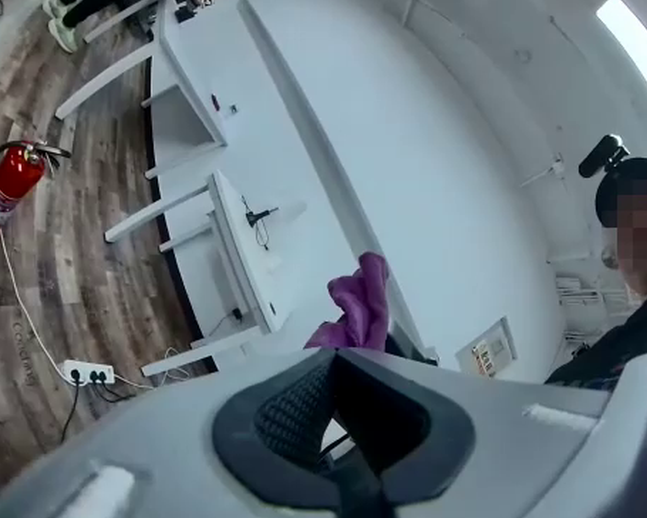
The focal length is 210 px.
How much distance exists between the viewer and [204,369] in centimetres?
129.8

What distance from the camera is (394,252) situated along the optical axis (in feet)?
4.508

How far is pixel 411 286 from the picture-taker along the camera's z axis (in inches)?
53.67

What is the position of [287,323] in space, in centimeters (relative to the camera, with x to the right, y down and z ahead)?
(-23.5, 42.9, 139.3)

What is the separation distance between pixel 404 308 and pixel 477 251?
732mm

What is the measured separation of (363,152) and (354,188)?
0.295 m

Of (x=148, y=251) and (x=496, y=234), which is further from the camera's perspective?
(x=496, y=234)

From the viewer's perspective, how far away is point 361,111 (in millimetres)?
1453

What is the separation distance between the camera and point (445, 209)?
55.97 inches

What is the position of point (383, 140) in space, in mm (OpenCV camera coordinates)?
(444, -889, 1439)

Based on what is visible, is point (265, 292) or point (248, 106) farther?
point (248, 106)

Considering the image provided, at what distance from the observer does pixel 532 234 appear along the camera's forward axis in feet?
4.745

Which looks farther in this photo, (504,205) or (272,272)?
(504,205)

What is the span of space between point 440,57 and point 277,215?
2365mm

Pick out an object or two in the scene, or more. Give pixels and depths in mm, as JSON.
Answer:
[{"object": "purple cloth", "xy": [354, 306], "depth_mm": 191}]

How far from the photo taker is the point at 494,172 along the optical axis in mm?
1474

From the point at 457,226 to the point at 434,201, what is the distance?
0.258 meters

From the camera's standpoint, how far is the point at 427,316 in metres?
1.354
